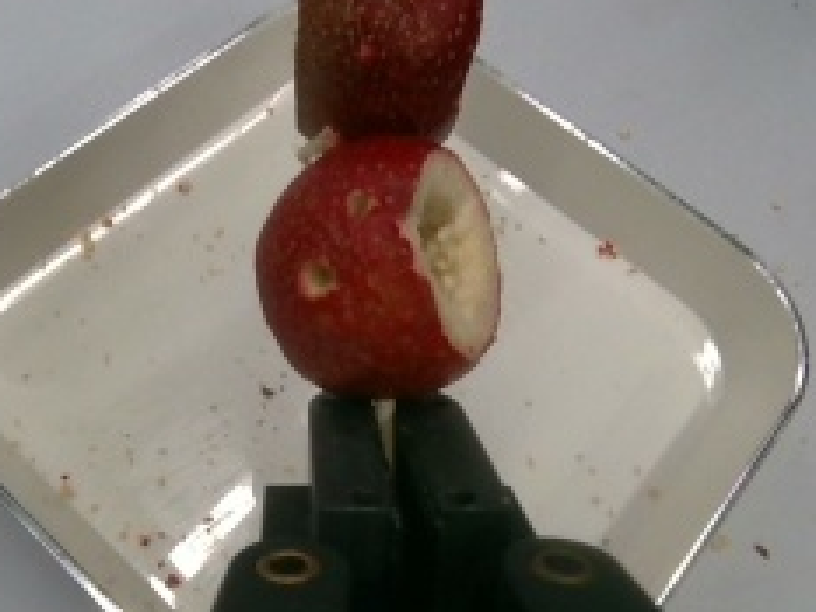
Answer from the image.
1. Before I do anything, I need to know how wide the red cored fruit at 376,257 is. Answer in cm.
2.7
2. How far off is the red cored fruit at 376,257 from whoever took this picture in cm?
8.0
